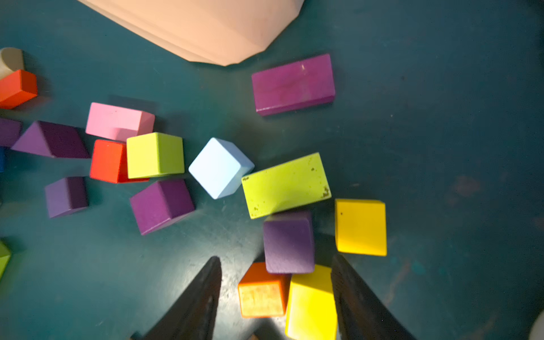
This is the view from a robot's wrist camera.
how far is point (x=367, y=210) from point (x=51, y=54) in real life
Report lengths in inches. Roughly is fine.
Around 14 inches, point to point.

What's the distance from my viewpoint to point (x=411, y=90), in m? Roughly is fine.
Roughly 0.13 metres.

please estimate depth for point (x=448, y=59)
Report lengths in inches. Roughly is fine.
Its depth is about 5 inches.

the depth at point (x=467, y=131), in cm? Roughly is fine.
Maybe 12 centimetres.

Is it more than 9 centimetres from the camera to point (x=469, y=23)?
Yes

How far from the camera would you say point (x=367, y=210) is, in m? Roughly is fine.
The depth is 0.12 metres.

